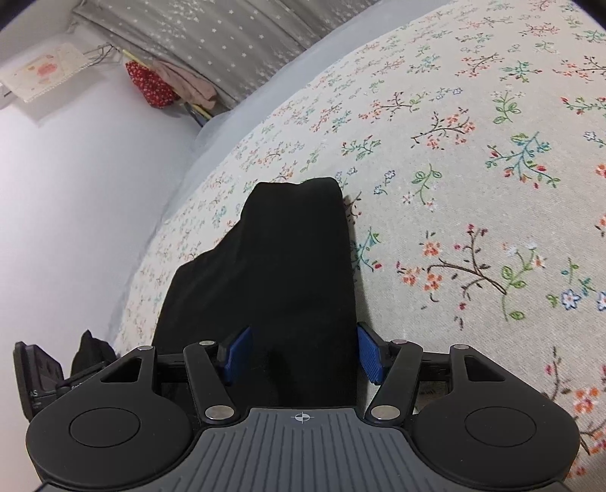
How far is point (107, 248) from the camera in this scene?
1.378m

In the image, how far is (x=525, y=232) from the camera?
9.3 centimetres

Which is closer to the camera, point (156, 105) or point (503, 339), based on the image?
point (503, 339)

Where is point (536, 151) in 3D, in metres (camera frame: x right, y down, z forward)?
(0.118, -0.058, 0.103)

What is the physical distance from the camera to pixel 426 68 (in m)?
0.227

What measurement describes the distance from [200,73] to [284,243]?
249.1 cm

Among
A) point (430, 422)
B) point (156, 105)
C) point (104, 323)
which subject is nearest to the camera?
point (430, 422)

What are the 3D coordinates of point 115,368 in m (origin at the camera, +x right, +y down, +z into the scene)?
(-0.059, 0.033, 0.069)

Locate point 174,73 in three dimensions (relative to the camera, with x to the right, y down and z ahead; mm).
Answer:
(-1130, -1618, 1828)

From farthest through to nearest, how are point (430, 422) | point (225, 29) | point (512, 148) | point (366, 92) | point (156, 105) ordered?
point (156, 105) → point (225, 29) → point (366, 92) → point (512, 148) → point (430, 422)

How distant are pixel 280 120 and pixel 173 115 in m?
2.251

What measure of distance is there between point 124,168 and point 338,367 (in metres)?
2.092

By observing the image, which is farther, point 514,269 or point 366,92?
point 366,92

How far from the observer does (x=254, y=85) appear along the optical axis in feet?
6.610

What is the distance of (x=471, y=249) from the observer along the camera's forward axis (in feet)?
0.379

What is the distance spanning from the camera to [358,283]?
0.507 ft

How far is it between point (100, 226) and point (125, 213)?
0.207 meters

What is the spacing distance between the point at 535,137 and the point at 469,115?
0.058m

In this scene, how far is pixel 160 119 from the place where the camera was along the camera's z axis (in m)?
1.993

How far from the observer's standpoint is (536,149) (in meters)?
0.103

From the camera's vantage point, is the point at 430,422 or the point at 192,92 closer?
the point at 430,422

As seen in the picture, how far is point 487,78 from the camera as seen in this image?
155mm

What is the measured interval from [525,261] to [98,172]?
208.0 cm
